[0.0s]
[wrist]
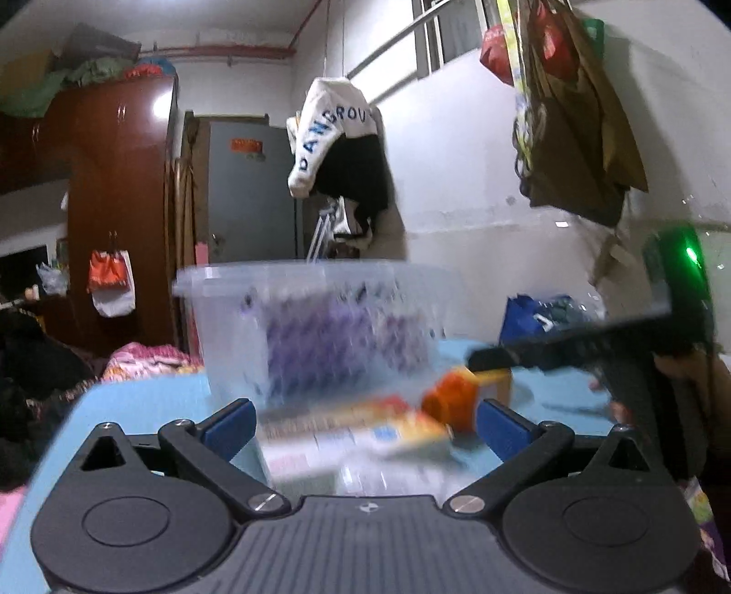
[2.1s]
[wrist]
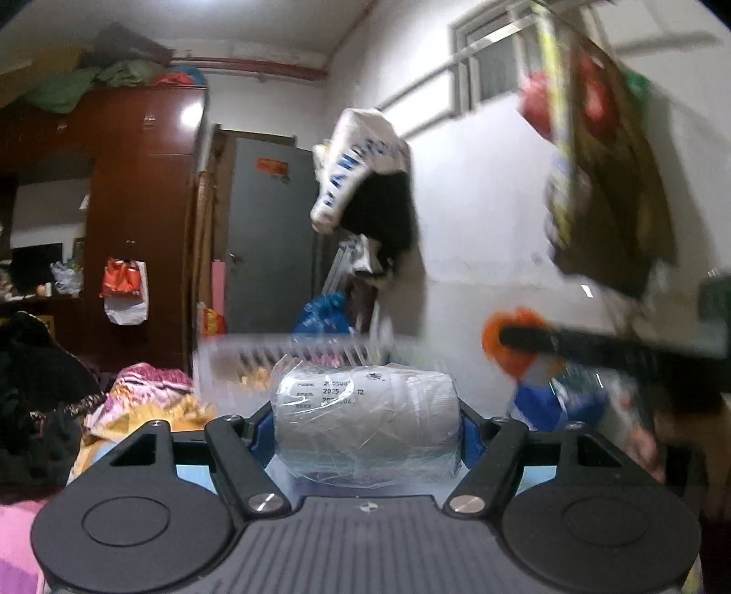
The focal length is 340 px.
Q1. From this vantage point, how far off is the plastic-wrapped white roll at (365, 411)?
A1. 0.14 metres.

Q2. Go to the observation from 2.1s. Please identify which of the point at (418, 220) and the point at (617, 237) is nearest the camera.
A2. The point at (617, 237).

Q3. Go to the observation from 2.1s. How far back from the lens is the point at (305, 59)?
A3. 2.47 metres.

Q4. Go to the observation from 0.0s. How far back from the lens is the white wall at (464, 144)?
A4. 1.04 metres.

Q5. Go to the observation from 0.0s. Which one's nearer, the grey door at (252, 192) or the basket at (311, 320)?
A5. The basket.

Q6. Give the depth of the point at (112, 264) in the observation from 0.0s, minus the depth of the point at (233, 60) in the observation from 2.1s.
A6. -0.42 metres.

